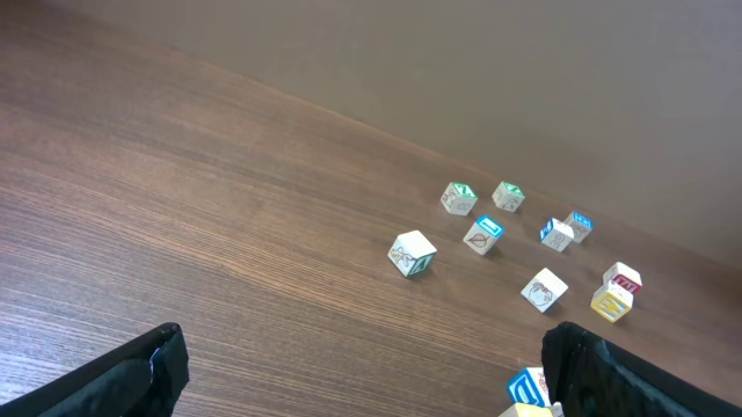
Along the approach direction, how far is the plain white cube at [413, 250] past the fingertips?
22.9 cm.
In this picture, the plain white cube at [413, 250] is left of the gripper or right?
Right.
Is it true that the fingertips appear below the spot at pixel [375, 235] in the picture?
Yes.
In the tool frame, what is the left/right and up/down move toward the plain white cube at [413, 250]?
3.9 cm right, then 11.8 cm down.
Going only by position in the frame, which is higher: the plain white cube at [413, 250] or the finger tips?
The plain white cube at [413, 250].
